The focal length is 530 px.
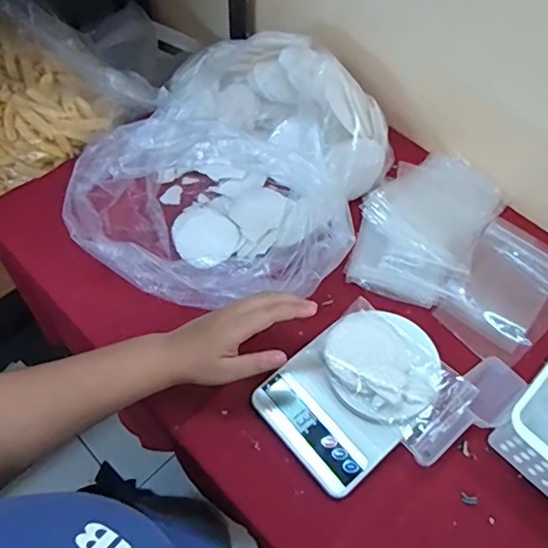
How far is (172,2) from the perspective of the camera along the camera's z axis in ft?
3.37

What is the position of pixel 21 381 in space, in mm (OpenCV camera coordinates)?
(-200, 85, 421)

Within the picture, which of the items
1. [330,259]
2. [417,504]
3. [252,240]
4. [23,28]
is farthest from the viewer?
[23,28]

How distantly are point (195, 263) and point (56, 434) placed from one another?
23.8 cm

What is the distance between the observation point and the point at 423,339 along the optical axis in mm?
549

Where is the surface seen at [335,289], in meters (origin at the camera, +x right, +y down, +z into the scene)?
(0.070, 0.018, 0.613)

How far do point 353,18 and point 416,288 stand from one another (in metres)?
0.48

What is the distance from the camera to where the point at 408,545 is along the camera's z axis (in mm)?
482

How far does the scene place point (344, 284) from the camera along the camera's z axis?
610 mm

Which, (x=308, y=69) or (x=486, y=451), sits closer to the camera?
(x=486, y=451)

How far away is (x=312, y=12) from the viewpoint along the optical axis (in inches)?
32.99

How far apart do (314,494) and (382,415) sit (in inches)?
3.82

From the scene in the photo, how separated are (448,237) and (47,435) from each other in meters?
0.49

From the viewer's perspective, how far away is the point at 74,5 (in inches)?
35.49

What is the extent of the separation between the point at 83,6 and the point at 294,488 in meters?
0.86

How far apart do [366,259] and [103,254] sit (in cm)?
29.2

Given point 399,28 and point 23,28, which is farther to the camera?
point 399,28

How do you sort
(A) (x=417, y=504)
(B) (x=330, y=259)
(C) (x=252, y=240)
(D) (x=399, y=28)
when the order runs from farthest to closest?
(D) (x=399, y=28)
(C) (x=252, y=240)
(B) (x=330, y=259)
(A) (x=417, y=504)

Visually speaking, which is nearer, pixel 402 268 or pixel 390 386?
pixel 390 386

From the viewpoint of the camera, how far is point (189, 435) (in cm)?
52.1

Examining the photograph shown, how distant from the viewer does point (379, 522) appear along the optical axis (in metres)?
0.49

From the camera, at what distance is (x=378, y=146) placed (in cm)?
64.4

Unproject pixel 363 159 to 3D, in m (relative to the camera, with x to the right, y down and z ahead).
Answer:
(0.106, -0.136, 0.632)
